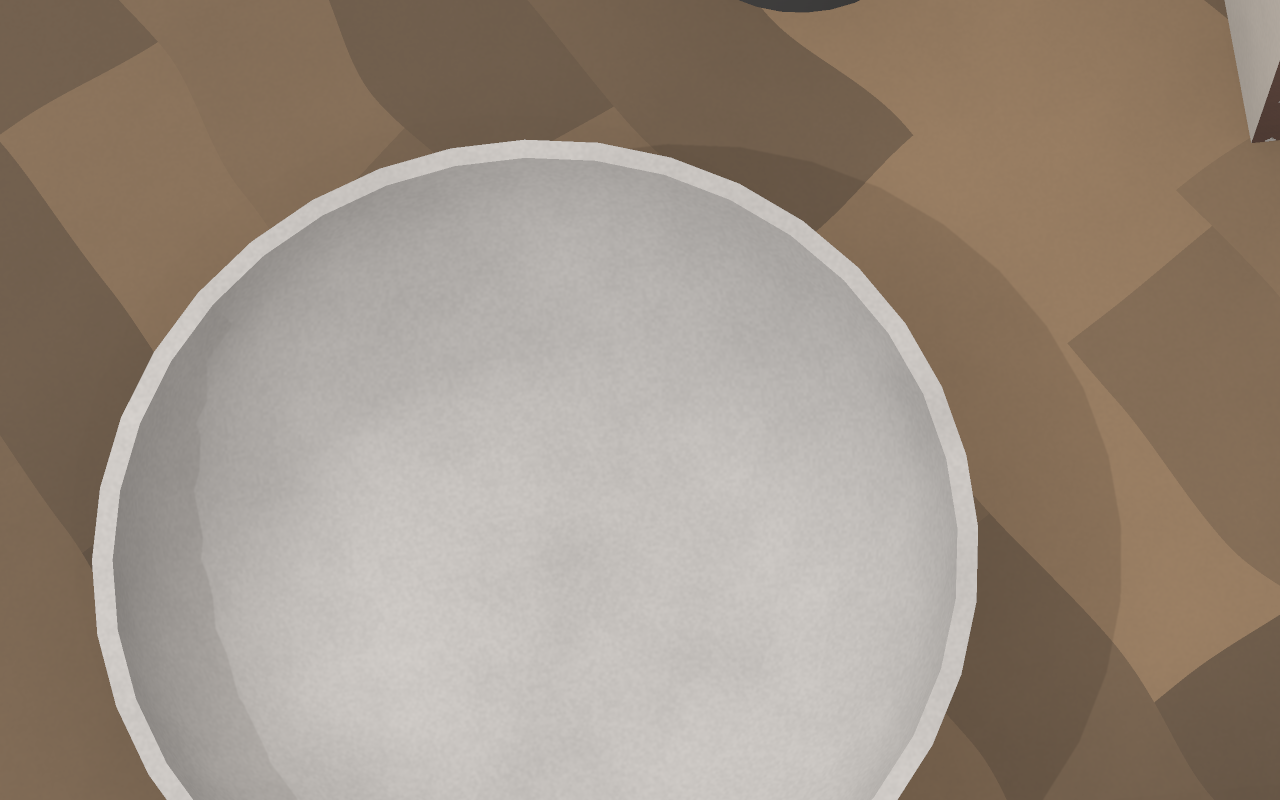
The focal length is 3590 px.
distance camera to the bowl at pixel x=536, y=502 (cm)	55.4
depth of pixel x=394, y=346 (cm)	55.7
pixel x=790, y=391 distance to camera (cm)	55.1
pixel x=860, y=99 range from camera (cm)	58.1
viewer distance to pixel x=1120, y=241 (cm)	57.2
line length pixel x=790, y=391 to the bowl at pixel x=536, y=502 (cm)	4.3
